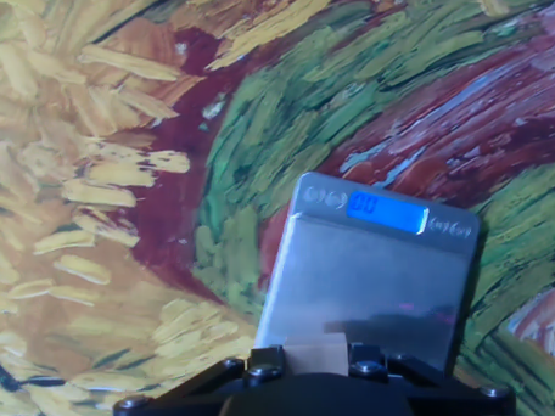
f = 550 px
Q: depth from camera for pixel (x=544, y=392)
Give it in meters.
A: Around 0.304 meters.
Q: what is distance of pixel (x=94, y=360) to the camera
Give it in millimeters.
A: Around 329 millimeters.
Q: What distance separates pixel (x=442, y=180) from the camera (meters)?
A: Around 0.309 meters.
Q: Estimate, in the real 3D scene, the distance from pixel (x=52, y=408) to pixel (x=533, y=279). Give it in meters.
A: Around 0.286 meters.
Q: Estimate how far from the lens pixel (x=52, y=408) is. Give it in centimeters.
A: Around 33.1 centimeters.
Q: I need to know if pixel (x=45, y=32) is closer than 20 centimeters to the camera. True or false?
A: False.
